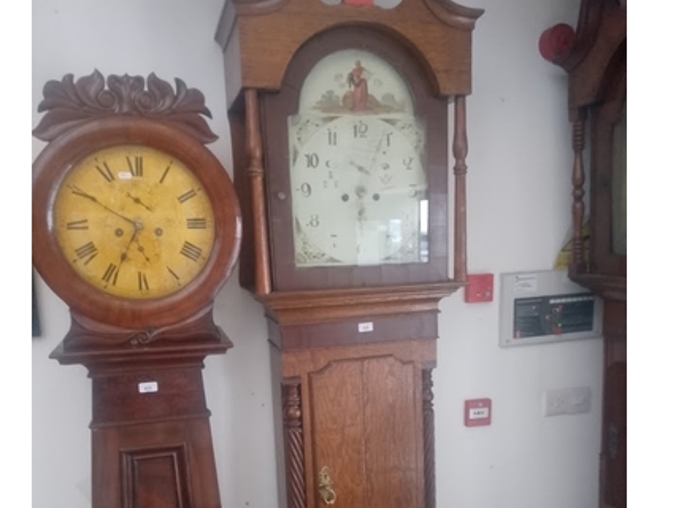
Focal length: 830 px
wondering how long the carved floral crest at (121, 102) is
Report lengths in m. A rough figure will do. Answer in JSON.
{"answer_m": 0.4}
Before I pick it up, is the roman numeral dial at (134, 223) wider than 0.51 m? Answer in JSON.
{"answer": false}
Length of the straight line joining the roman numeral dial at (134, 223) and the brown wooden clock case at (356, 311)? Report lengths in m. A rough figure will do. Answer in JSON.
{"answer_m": 0.6}
